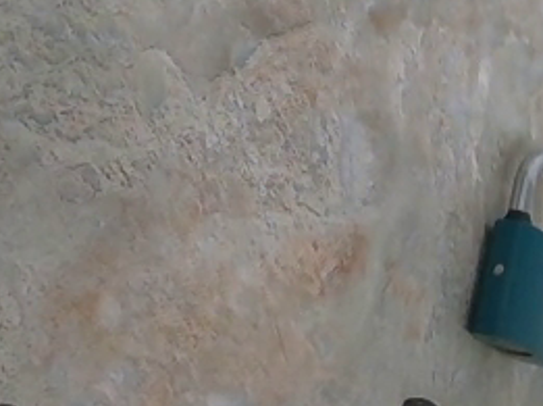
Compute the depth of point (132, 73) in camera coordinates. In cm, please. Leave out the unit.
14.7
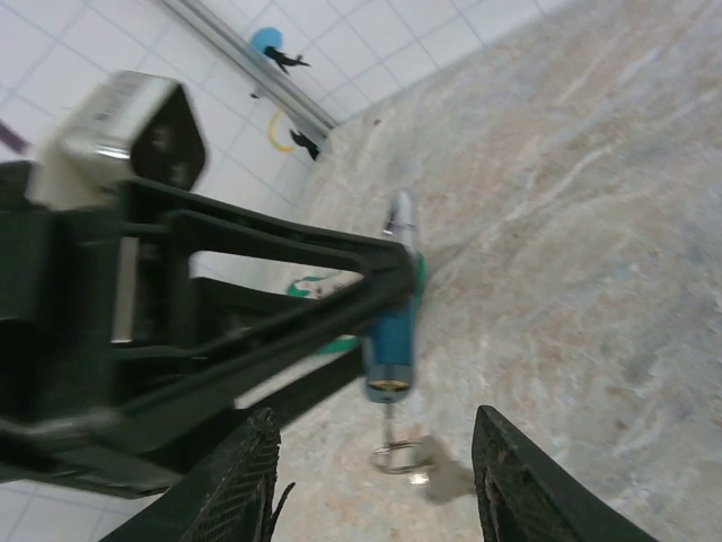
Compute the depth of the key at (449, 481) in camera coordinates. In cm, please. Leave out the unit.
26.7
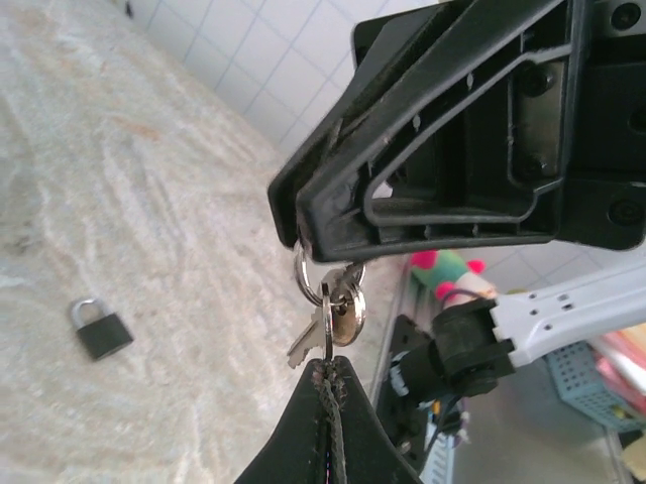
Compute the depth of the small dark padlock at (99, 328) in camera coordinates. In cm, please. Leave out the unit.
30.9
